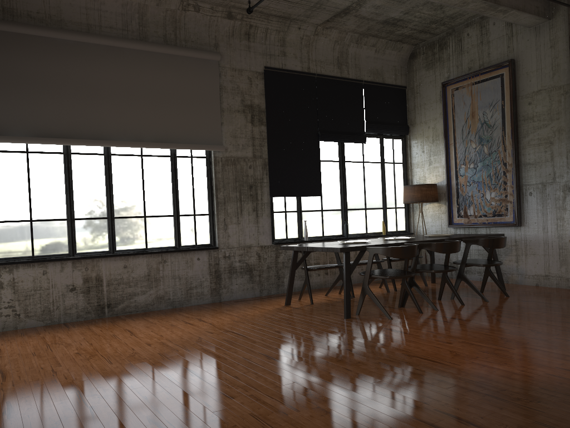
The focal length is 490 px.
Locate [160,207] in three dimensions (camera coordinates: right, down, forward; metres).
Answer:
(-2.16, -0.39, 8.51)

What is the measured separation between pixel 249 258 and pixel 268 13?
15.0 ft

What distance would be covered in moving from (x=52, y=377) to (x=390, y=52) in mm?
9541

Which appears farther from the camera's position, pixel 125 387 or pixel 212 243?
pixel 212 243

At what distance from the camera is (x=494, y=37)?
955cm

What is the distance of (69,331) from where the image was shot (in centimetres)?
692

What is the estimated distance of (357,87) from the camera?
10736 millimetres

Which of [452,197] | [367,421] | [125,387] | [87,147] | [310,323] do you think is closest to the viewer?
[367,421]

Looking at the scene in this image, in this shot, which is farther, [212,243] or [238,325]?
[212,243]

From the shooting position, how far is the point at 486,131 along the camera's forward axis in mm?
9731

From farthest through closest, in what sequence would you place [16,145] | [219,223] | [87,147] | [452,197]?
1. [452,197]
2. [219,223]
3. [87,147]
4. [16,145]

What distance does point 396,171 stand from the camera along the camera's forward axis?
37.5 ft

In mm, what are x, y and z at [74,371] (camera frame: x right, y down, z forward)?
(-2110, 1415, 4940)

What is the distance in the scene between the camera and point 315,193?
10.1 m

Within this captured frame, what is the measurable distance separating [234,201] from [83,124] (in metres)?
2.85

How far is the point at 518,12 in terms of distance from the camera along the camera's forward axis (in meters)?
8.18

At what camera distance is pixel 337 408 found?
11.9 ft

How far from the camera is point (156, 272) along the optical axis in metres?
8.36

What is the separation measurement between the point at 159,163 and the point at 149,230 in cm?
118

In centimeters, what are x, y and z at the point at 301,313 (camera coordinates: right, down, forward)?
(26, 126, 747)

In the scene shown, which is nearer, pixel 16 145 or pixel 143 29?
pixel 16 145

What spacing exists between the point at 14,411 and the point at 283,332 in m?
3.13

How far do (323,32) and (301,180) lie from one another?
306 centimetres
